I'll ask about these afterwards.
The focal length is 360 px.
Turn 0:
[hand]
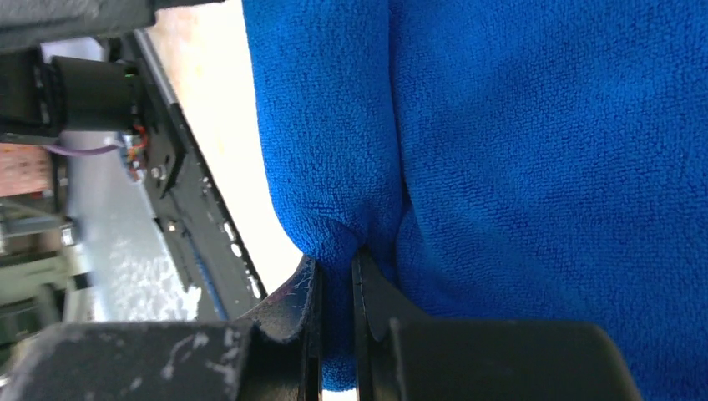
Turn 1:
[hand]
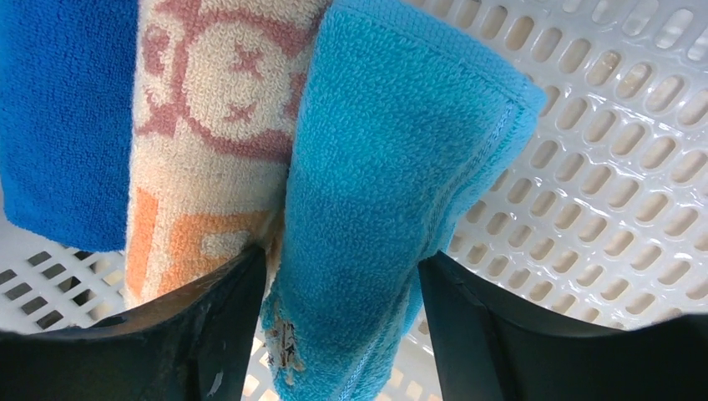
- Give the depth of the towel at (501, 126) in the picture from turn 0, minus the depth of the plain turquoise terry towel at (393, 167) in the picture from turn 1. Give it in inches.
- 0.8 inches
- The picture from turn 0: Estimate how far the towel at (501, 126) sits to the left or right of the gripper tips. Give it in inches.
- right: 2.0 inches
